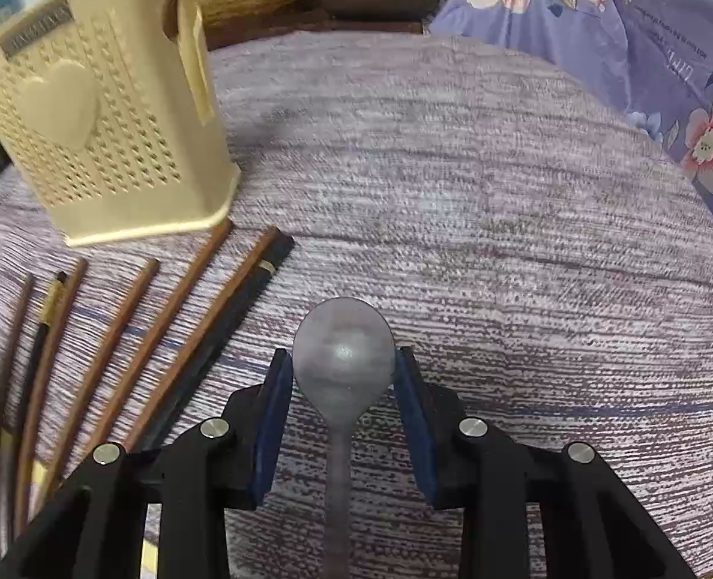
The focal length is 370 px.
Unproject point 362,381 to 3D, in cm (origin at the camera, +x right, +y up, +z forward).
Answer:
(0.2, -3.0, 11.9)

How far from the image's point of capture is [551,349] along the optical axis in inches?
5.43

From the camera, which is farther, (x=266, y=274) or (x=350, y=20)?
(x=350, y=20)

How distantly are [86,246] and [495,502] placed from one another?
0.257 metres

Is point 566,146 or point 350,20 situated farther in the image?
point 350,20

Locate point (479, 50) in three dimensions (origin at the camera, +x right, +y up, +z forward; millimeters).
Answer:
(152, 283, 357)

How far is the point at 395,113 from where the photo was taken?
262 millimetres

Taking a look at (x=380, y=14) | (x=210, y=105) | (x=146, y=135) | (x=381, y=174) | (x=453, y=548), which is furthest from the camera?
(x=380, y=14)

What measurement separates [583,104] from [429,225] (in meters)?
0.233

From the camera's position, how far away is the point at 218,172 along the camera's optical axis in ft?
0.628

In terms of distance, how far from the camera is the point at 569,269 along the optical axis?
0.161 metres

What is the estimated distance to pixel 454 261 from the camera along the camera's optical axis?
0.169m

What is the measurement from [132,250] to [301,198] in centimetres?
10.6

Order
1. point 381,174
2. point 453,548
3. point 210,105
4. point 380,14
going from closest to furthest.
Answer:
1. point 453,548
2. point 210,105
3. point 381,174
4. point 380,14

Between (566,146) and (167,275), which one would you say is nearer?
(167,275)

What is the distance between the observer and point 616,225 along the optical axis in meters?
0.175

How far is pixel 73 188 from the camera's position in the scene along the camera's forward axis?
0.541 feet

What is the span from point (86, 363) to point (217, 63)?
430 millimetres

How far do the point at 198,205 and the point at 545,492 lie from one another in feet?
0.654

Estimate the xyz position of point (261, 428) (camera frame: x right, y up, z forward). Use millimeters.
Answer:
(-22, -33, 79)

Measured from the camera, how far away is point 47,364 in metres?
0.141

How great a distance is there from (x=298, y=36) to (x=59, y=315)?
0.488m

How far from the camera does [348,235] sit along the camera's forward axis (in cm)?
18.5
